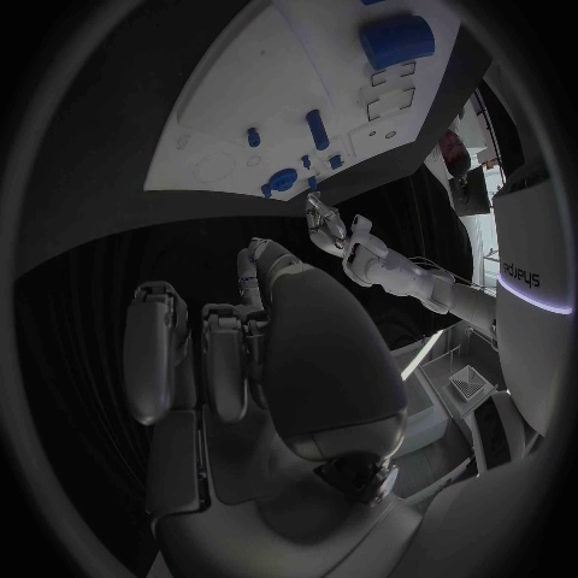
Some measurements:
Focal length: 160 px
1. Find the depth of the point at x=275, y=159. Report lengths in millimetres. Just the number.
240
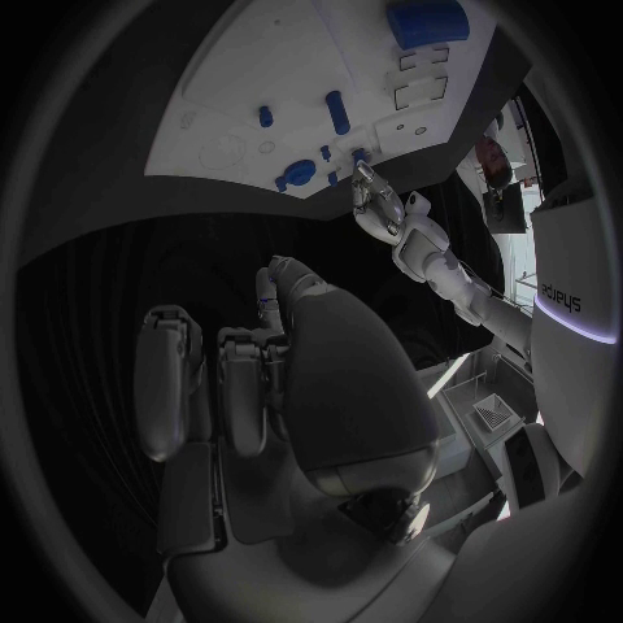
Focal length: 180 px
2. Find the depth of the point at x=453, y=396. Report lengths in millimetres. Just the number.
2022
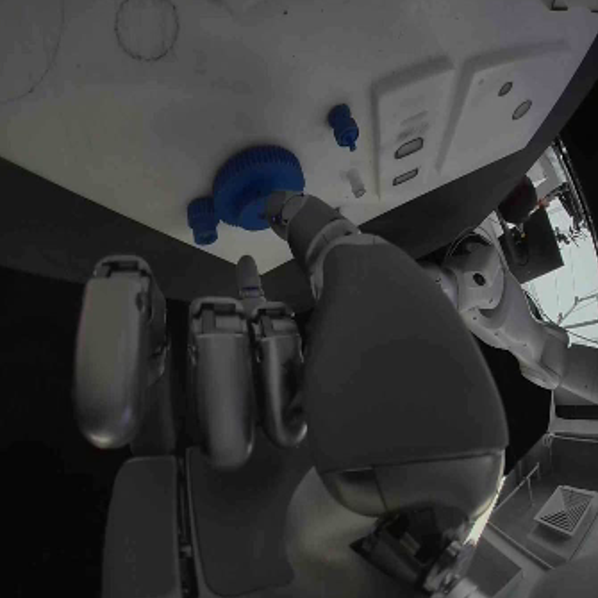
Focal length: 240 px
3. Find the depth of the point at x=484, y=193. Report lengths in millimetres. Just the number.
323
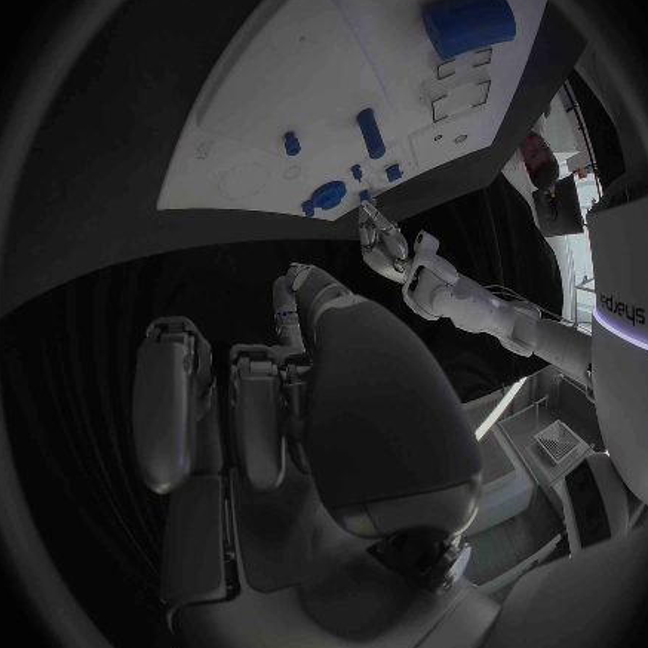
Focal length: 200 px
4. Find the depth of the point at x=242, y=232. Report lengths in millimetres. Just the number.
337
